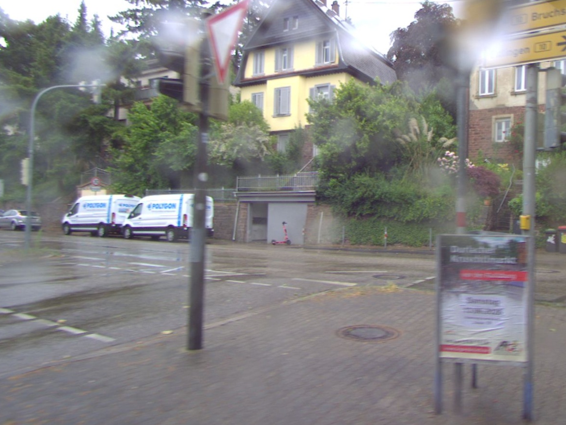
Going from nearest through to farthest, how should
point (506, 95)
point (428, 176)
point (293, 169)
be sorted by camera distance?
point (506, 95), point (428, 176), point (293, 169)

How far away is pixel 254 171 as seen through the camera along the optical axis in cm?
3129

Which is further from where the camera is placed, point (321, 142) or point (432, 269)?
point (321, 142)

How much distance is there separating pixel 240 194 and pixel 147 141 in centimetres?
839

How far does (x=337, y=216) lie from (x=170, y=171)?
632 inches

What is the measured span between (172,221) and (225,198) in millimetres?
5166

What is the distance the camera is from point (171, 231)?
25.9m

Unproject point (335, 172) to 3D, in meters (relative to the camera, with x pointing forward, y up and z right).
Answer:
(24.79, 2.01, 2.77)

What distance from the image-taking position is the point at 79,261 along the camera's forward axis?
13.4 metres

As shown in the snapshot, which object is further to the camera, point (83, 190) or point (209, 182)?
point (83, 190)

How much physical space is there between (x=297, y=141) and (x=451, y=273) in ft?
99.5

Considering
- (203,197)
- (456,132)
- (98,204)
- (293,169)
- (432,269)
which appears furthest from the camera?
(456,132)

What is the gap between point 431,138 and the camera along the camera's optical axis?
2869cm

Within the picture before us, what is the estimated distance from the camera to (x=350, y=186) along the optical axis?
24519 mm

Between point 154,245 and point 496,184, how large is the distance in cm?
1843

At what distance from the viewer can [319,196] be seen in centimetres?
2532

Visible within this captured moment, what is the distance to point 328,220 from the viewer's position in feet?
81.0

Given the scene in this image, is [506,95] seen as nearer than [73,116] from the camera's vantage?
Yes

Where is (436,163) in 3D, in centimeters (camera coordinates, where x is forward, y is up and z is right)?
(2865, 290, 957)

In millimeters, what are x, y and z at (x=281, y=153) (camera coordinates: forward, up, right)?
(33259, 3940, -7)

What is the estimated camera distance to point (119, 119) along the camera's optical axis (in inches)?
1622

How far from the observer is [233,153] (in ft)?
95.1

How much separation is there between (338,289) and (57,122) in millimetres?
36797
